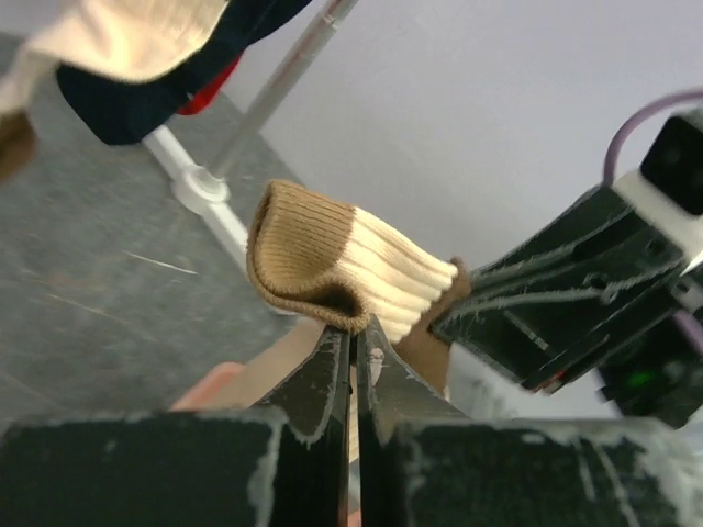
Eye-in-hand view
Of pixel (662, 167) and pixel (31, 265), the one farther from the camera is pixel (31, 265).
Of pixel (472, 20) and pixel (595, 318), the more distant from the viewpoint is pixel (472, 20).
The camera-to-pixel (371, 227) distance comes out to 14cm.
